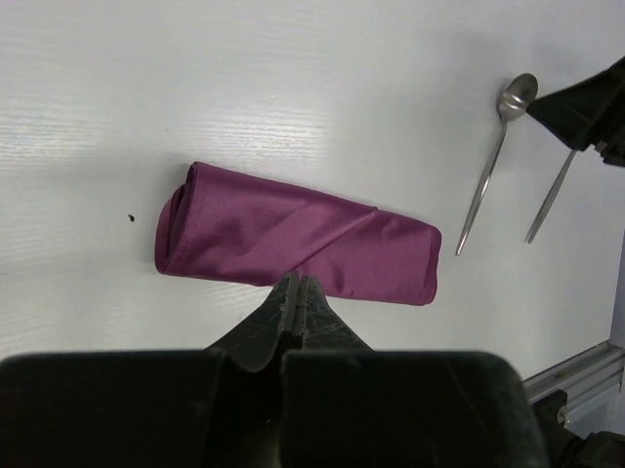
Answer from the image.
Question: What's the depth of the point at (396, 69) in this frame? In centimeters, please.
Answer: 35.0

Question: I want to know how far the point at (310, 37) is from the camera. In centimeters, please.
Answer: 30.3

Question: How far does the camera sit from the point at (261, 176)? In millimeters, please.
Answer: 301

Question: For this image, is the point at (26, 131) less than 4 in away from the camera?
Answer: No.

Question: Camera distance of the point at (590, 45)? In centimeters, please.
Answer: 49.8

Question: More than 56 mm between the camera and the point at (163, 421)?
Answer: No.

